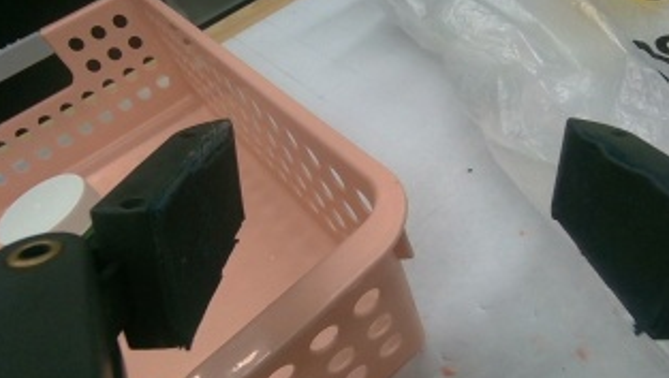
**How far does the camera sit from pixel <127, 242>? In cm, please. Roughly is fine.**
I'd say 8 cm.

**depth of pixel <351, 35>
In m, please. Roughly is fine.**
0.35 m, roughly.

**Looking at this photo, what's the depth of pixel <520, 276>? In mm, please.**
I'd say 175 mm.

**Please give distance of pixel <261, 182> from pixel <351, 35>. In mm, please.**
151 mm or so.

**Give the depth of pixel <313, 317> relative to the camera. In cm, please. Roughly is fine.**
Approximately 10 cm.

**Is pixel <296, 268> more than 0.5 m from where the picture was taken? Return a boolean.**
false

